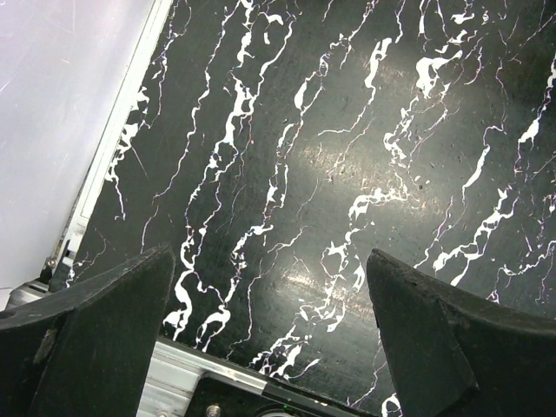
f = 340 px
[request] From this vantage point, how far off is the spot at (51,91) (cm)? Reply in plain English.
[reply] The estimated depth of the spot at (51,91) from the camera is 26.7 cm.
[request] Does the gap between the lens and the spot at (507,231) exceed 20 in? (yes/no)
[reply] no
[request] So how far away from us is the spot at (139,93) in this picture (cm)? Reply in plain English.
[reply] The distance between the lens and the spot at (139,93) is 33.1 cm.
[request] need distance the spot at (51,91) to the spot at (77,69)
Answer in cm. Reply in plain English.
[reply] The straight-line distance between the spot at (51,91) and the spot at (77,69) is 3.3 cm.
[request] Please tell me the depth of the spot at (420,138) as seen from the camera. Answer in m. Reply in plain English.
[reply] The depth of the spot at (420,138) is 0.345 m.
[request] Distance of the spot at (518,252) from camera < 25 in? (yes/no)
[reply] yes
